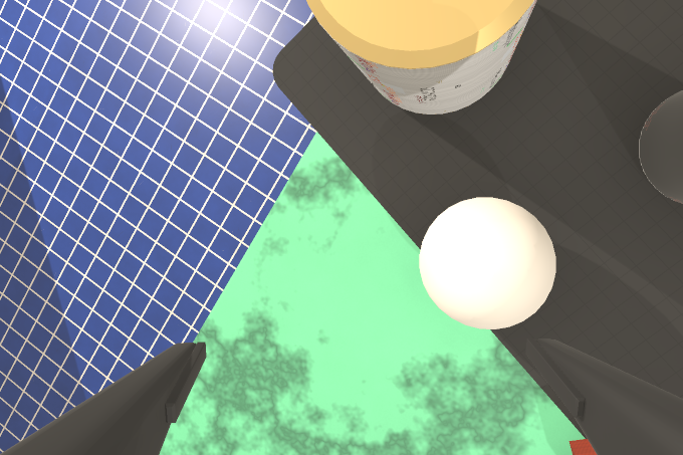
- For a straight-on approach to the can at (x=426, y=6), what lateral and vertical repositioning does the gripper need first in cm?
- Right: 1.8 cm / up: 8.8 cm
- Which way, and how far, should the hand shift sideways to be centered on the ball at (x=487, y=263) in cm?
- Right: 5.0 cm
- What is the two-direction offset between the gripper axis and point (x=490, y=384) in cm?
- Right: 7.0 cm / down: 7.6 cm
- In the left-right direction, how far is point (x=440, y=418) from the fingers in cm?
- Right: 4.6 cm
- if the hand moves 11 cm straight ahead, does it still fall short of the ball at (x=487, y=263)
Return a boolean.
- False
- Wrist camera view: which way, up or down, to aim the gripper at point (x=440, y=418)?
- Down
- What vertical offset, in the gripper frame, lies between the ball at (x=487, y=263) and the gripper's approach axis in cm?
- Up: 0.1 cm
